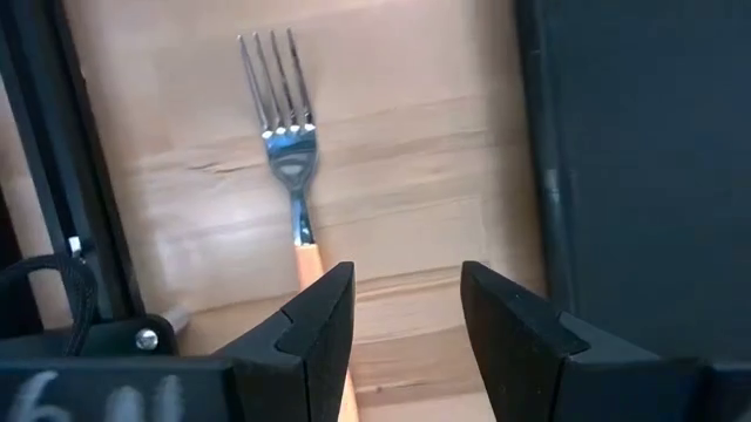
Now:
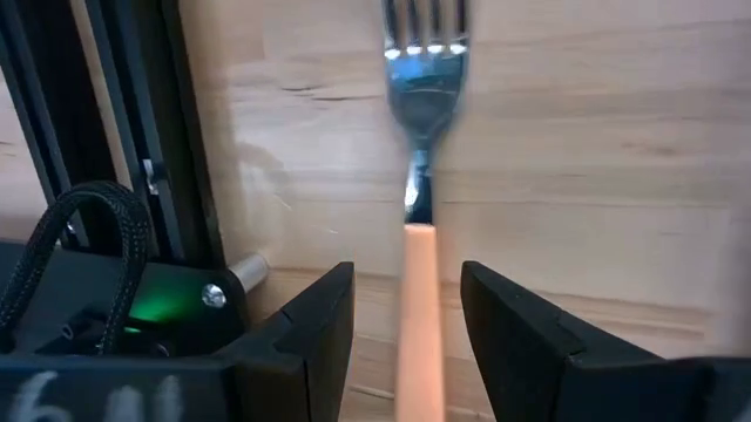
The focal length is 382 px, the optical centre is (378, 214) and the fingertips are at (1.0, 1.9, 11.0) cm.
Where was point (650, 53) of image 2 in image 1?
[415, 119]
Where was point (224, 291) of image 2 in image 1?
[157, 333]
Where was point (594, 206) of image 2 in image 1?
[408, 211]
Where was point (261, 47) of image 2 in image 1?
[168, 141]
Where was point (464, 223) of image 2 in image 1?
[333, 240]
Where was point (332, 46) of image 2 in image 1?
[224, 135]
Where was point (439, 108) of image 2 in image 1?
[303, 165]
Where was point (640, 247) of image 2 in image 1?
[440, 231]
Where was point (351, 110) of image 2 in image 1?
[243, 176]
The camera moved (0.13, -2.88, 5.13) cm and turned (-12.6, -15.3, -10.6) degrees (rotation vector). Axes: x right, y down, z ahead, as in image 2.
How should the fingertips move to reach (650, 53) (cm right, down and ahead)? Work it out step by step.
Match in image 1: (415, 119)
Lens distortion: small
With the camera's turn undone = (415, 119) rotated by (12.6, 15.3, 10.6) degrees = (560, 32)
Disparity in x = 560 - 650 = -90 px
Pixels from centre = 560 - 378 = 182 px
Depth = (focal length * move right - pixels from centre * move ahead) / disparity = (382 * 0.13 - 182 * 5.13) / (-90) = (49.66 - 933.66) / (-90) = -884 / (-90) = 9.8 cm
Right of the camera = (x - centre x) * depth / focal length = (650 - 378) * 9.8 / 382 = 7.0 cm
Down from the camera = (y - centre y) * depth / focal length = (53 - 214) * 9.8 / 382 = -4.1 cm
From the fingertips = (right, down, depth) - fingertips = (7.0, -4.1, 9.8) - (1.0, 1.9, 11.0) = (6.0, -6.0, -1.2) cm
Between the fingers? no
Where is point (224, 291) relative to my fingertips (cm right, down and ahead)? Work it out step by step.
Match in image 1: (157, 333)
Lens distortion: small
With the camera's turn undone = (157, 333) rotated by (12.6, 15.3, 10.6) degrees = (274, 210)
Disparity in y = 210 - 291 = -81 px
Pixels from centre = 210 - 214 = -4 px
Depth = (focal length * move down - pixels from centre * move ahead) / disparity = (382 * (-2.88) - (-4) * 5.13) / (-81) = (-1100.16 - (-20.52)) / (-81) = -1079.64 / (-81) = 13.3 cm
Right of the camera = (x - centre x) * depth / focal length = (224 - 378) * 13.3 / 382 = -5.4 cm
Down from the camera = (y - centre y) * depth / focal length = (291 - 214) * 13.3 / 382 = 2.7 cm
From the fingertips = (right, down, depth) - fingertips = (-5.4, 2.7, 13.3) - (1.0, 1.9, 11.0) = (-6.4, 0.8, 2.3) cm
Between the fingers? no
